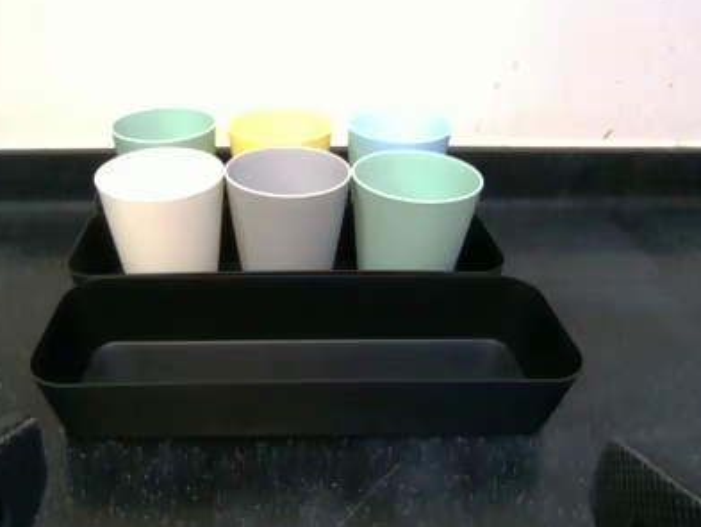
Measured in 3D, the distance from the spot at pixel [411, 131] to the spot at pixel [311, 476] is 27.7 centimetres.
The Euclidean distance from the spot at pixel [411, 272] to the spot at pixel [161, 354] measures 15.2 centimetres.
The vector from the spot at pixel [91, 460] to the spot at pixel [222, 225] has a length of 17.2 centimetres.
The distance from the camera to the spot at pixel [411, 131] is 44.8 centimetres.
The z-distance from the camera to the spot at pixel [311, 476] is 26.5 centimetres.
